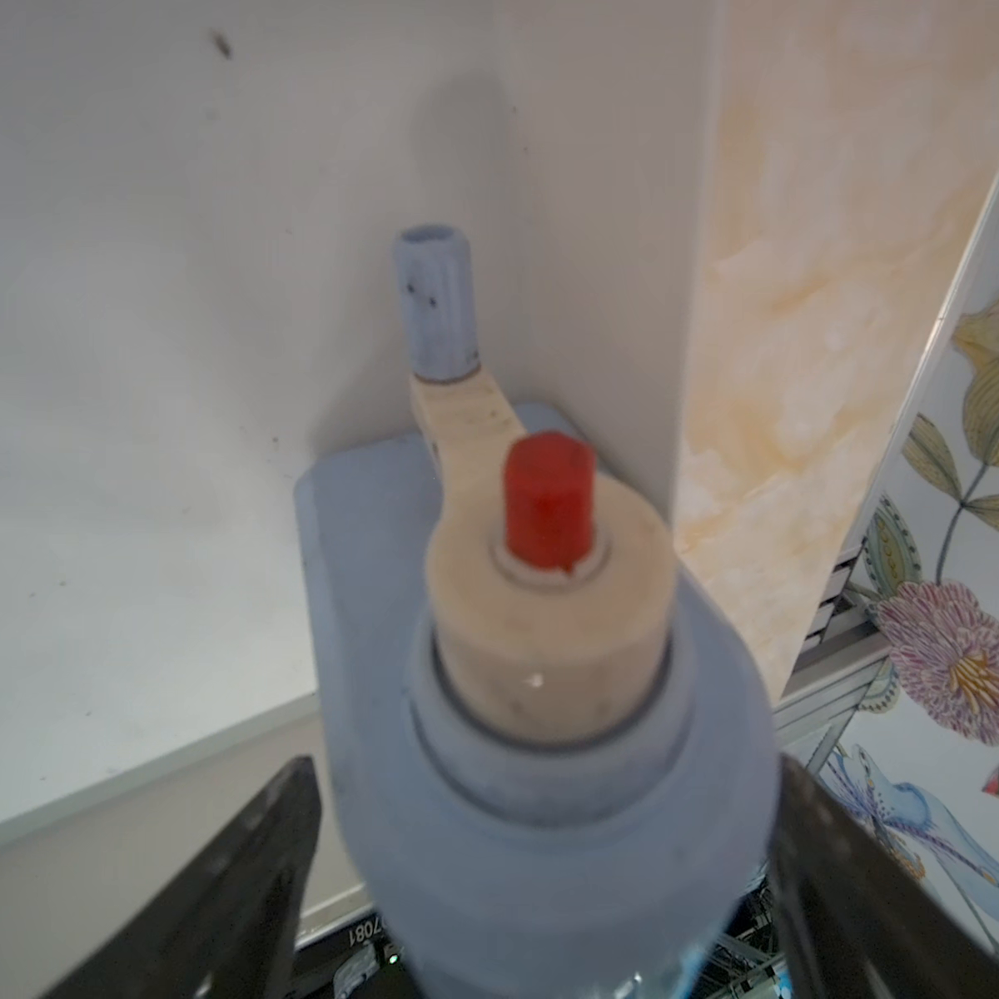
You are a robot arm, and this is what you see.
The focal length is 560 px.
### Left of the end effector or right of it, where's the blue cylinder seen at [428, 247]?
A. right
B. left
B. left

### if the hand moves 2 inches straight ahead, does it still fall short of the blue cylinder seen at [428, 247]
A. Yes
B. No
B. No

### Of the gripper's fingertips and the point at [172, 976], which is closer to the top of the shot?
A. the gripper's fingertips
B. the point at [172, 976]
A. the gripper's fingertips

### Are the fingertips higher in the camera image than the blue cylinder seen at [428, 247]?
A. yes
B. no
B. no

